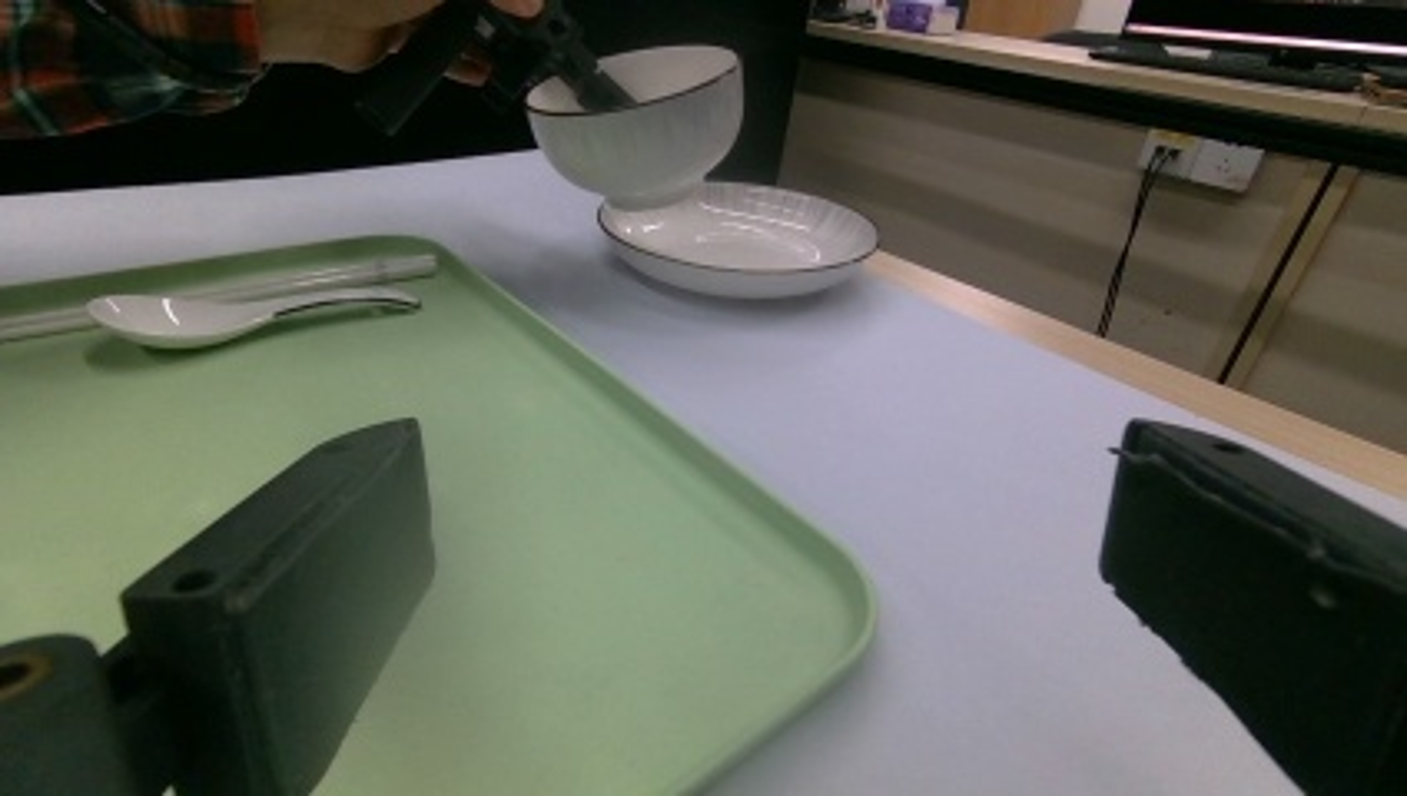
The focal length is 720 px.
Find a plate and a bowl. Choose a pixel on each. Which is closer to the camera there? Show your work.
Plate: at (748, 240), depth ≈ 51.1 cm
Bowl: at (638, 154), depth ≈ 37.4 cm
Compare the depths: 37.4 < 51.1
Answer: bowl
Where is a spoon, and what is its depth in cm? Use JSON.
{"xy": [164, 323], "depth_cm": 32.1}
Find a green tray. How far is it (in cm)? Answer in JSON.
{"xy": [648, 615], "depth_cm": 21.7}
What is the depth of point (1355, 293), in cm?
115.4
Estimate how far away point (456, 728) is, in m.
0.182
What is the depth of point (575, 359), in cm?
32.9
